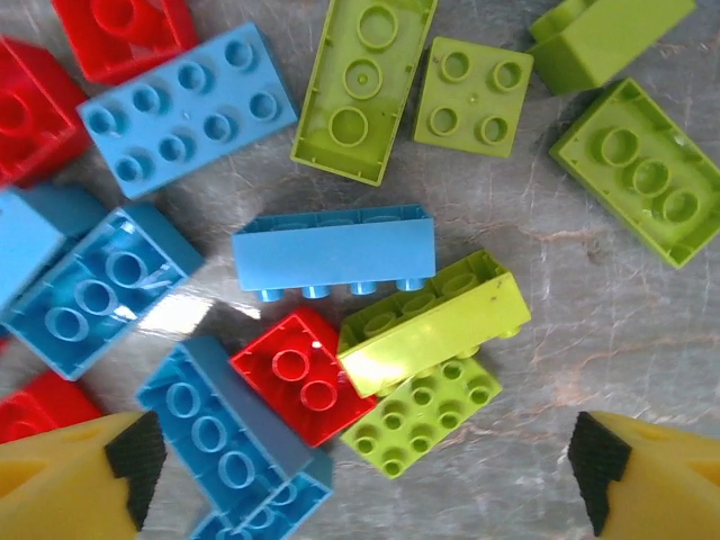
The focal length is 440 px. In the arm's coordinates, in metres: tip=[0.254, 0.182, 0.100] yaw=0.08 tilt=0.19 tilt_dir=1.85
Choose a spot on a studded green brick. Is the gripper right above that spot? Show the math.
Studded green brick: at (422, 416)
Spot straight below the gripper: (373, 308)
Error right in the picture ≈ 0.020 m
Error up in the picture ≈ -0.048 m
Picture right, in the arm's axes = (cos(yaw), sin(yaw)) = (cos(0.08), sin(0.08)) = (0.997, 0.080)
Picture up, in the arm's axes = (-sin(yaw), cos(yaw)) = (-0.080, 0.997)
Move = error right × picture right + error up × picture up = 0.020 × (0.997, 0.080) + (-0.048) × (-0.080, 0.997) = (0.024, -0.046) m
New position = tip + move = (0.254, 0.182) + (0.024, -0.046) = (0.278, 0.136) m
Length of the move = √(0.024² + (-0.046)²) = 0.052 m
Lined up (within 0.02 m)? 0.052 ≥ 0.02, so no
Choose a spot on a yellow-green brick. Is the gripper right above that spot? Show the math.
Yellow-green brick: at (433, 321)
Spot straight below the gripper: (373, 308)
Error right in the picture ≈ 0.019 m
Error up in the picture ≈ 0.003 m
Picture right, in the arm's axes = (cos(yaw), sin(yaw)) = (cos(0.08), sin(0.08)) = (0.997, 0.080)
Picture up, in the arm's axes = (-sin(yaw), cos(yaw)) = (-0.080, 0.997)
Move = error right × picture right + error up × picture up = 0.019 × (0.997, 0.080) + 0.003 × (-0.080, 0.997) = (0.019, 0.005) m
New position = tip + move = (0.254, 0.182) + (0.019, 0.005) = (0.273, 0.187) m
Length of the move = √(0.019² + 0.005²) = 0.01965 m
Lined up (within 0.02 m)? 0.01965 < 0.02, so yes
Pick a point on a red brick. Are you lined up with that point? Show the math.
Red brick: at (298, 377)
Spot straight below the gripper: (373, 308)
Error right in the picture ≈ -0.028 m
Error up in the picture ≈ -0.023 m
Picture right, in the arm's axes = (cos(yaw), sin(yaw)) = (cos(0.08), sin(0.08)) = (0.997, 0.080)
Picture up, in the arm's axes = (-sin(yaw), cos(yaw)) = (-0.080, 0.997)
Move = error right × picture right + error up × picture up = -0.028 × (0.997, 0.080) + (-0.023) × (-0.080, 0.997) = (-0.026, -0.025) m
New position = tip + move = (0.254, 0.182) + (-0.026, -0.025) = (0.228, 0.157) m
Length of the move = √((-0.026)² + (-0.025)²) = 0.036 m
Lined up (within 0.02 m)? 0.036 ≥ 0.02, so no
